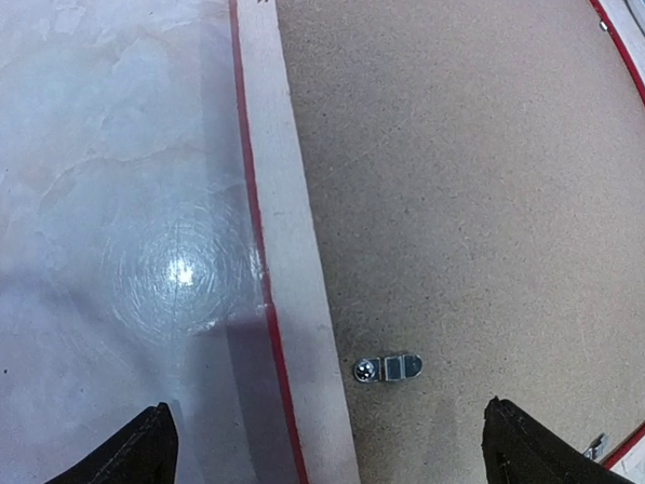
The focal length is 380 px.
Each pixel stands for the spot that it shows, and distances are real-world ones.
- Distance between the spot at pixel (176, 183) and the spot at pixel (78, 305) please
- 5.3cm
- Find the depth of the spot at pixel (285, 250).
- 11.0cm
- Next, the distance between the spot at pixel (130, 176) and the spot at pixel (228, 297).
- 5.3cm
- Can you see whether the spot at pixel (78, 305) or the spot at pixel (541, 214) is farther from the camera?
- The spot at pixel (541, 214)
- Given 6cm, is the spot at pixel (586, 451) nearer the camera than that?
- No
- Judge whether the spot at pixel (228, 297) lies more than 8cm away from the camera.
- Yes
- Camera distance of the spot at pixel (130, 176)?
- 11.7cm
